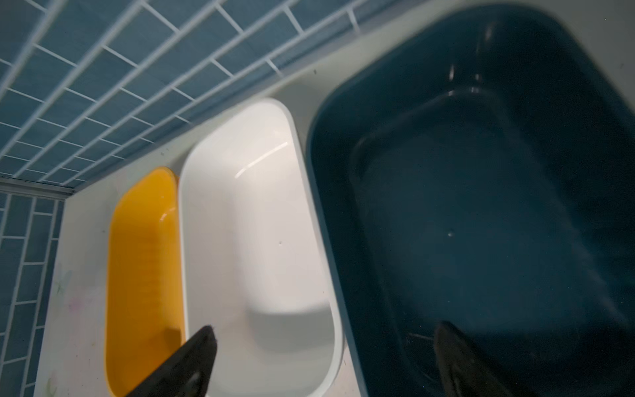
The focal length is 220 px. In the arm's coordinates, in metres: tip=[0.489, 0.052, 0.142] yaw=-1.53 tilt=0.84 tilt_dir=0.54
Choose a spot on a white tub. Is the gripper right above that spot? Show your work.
White tub: at (256, 276)
Going straight down, the gripper lands at: (385, 299)
Error right in the image ≈ -0.147 m
Error up in the image ≈ 0.016 m
Image right, in the arm's axes = (cos(yaw), sin(yaw)) = (cos(-1.53), sin(-1.53)) = (0.041, -0.999)
Image up, in the arm's axes = (-sin(yaw), cos(yaw)) = (0.999, 0.041)
Move = error right × image right + error up × image up = -0.147 × (0.041, -0.999) + 0.016 × (0.999, 0.041) = (0.010, 0.148) m
New position = tip + move = (0.489, 0.052) + (0.010, 0.148) = (0.499, 0.200) m
Distance to move = √(0.010² + 0.148²) = 0.148 m
Lined up (within 0.02 m)? 0.148 ≥ 0.02, so no
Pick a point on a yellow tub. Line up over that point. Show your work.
Yellow tub: at (144, 294)
Going straight down, the gripper lands at: (385, 299)
Error right in the image ≈ -0.346 m
Error up in the image ≈ -0.008 m, after correcting for the viewing angle (in raw pixels, the point is above the landing spot)
Image right, in the arm's axes = (cos(yaw), sin(yaw)) = (cos(-1.53), sin(-1.53)) = (0.041, -0.999)
Image up, in the arm's axes = (-sin(yaw), cos(yaw)) = (0.999, 0.041)
Move = error right × image right + error up × image up = -0.346 × (0.041, -0.999) + (-0.008) × (0.999, 0.041) = (-0.022, 0.345) m
New position = tip + move = (0.489, 0.052) + (-0.022, 0.345) = (0.467, 0.397) m
Distance to move = √((-0.022)² + 0.345²) = 0.346 m
Lined up already (within 0.02 m)? 0.346 ≥ 0.02, so no
